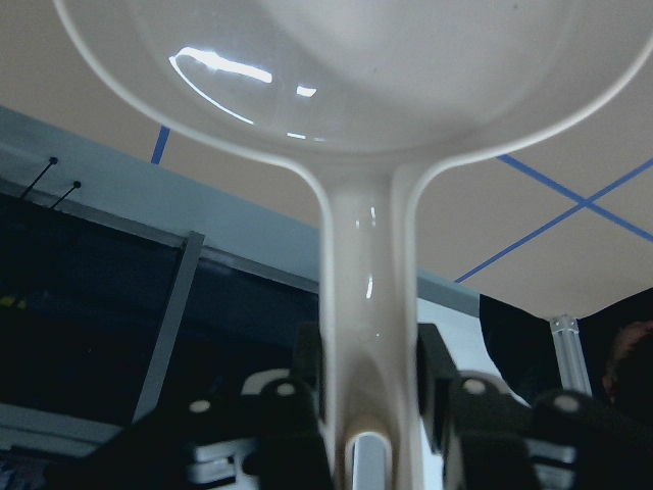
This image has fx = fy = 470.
How far back from the lens is pixel 612,29? A rough figure will do. Spell it out.
Sixteen centimetres.
How far back from the lens is pixel 31,15? A rough figure will do. Spell it out.
Forty-two centimetres.
How far back from the lens is pixel 250,446? A rough figure will do. Spell it out.
Ten centimetres.
How far back from the lens is pixel 360,34? A rough figure will do. Spell it out.
Eighteen centimetres.
